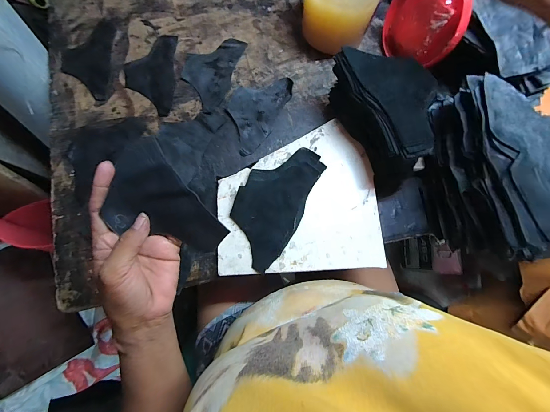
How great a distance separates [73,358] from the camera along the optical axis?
61.8 centimetres

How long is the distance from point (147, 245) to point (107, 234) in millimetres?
36

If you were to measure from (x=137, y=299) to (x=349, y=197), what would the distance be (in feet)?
0.912

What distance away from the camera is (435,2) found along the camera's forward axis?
349mm

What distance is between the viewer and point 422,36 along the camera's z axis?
0.374 metres

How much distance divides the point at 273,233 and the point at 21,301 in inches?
24.19

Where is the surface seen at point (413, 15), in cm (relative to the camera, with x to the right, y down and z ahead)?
(20.2, -27.9, 37.8)

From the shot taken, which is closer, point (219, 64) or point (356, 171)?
point (356, 171)

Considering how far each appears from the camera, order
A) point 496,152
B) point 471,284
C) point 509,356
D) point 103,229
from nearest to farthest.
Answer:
point 509,356 → point 103,229 → point 496,152 → point 471,284

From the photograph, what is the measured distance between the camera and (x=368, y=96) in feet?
1.035

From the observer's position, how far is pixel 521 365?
15.7cm

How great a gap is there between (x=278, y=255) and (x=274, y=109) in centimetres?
23.1

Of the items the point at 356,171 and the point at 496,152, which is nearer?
the point at 496,152

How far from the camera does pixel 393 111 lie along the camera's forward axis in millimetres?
311

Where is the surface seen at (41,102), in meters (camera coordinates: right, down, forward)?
(-0.393, -0.175, 0.441)

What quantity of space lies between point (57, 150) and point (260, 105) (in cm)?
31.1

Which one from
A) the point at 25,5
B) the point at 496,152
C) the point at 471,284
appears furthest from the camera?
the point at 471,284

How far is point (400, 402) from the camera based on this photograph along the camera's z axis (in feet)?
0.532

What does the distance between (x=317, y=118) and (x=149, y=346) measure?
1.219 ft

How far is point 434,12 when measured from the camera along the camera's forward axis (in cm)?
35.3

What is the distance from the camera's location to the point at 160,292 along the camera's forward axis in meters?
0.261

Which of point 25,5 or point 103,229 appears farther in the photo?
point 25,5

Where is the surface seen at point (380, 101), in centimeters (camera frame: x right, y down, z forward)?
(12.6, -12.6, 31.1)
